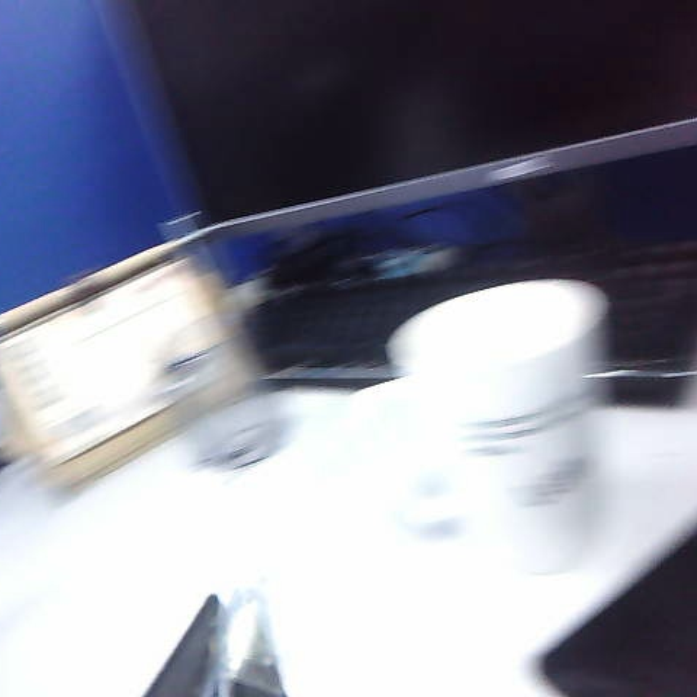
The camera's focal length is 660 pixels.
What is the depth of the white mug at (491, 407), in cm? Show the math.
Actual size ≈ 12.7 cm
Edges: (484, 542), (499, 287)
Size in the image = √((499 − 484)² + (542 − 287)²) = 255 px
Distance from the camera = focal length × actual size ÷ size in the image = 660 × 12.7 ÷ 255 = 32.9 cm
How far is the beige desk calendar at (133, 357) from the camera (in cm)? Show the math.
Actual size ≈ 19.4 cm
Edges: (3, 415), (213, 322)
Size in the image = √((213 − 3)² + (415 − 322)²) = 230 px
Distance from the camera = focal length × actual size ÷ size in the image = 660 × 19.4 ÷ 230 = 55.7 cm
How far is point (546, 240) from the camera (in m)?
0.585
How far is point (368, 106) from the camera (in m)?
0.504
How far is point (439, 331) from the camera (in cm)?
33.4
